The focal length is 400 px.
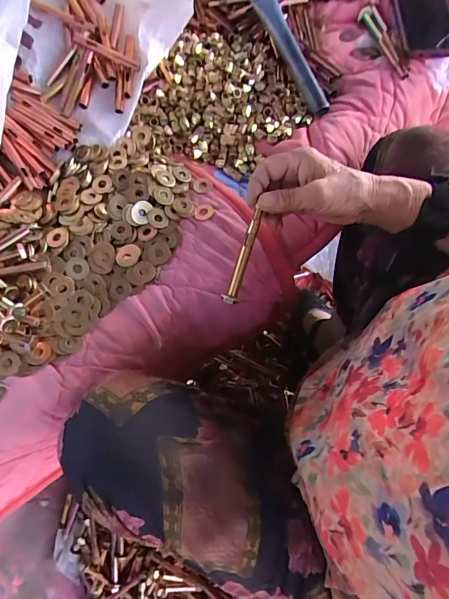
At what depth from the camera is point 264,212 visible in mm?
406

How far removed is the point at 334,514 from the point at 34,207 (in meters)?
0.445

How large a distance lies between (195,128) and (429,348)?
16.15 inches

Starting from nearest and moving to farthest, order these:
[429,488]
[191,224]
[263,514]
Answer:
[429,488]
[263,514]
[191,224]

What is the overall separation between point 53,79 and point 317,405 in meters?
0.516

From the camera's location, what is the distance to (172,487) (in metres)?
0.321

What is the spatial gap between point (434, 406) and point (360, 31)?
58.7cm

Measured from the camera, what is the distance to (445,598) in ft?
0.612

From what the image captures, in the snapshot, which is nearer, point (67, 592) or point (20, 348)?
point (20, 348)

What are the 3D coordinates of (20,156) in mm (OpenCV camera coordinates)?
(-247, -173, 486)

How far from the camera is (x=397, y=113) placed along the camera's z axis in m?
0.549

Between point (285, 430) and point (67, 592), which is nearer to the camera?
point (285, 430)

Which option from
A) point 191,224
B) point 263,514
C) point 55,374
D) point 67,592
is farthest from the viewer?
point 67,592

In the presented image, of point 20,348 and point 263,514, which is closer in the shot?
point 263,514

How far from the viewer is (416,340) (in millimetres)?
298

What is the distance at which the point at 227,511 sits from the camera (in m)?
0.341

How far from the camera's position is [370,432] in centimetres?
26.5

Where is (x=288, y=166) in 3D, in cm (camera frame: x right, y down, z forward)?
(6.3, -13.1, 39.5)

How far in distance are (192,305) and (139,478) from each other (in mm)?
197

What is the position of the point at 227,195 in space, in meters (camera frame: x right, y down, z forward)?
(0.004, -0.130, 0.503)

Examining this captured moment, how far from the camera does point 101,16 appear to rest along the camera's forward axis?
0.527 m

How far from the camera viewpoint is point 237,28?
596 mm

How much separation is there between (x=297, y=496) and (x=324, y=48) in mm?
606
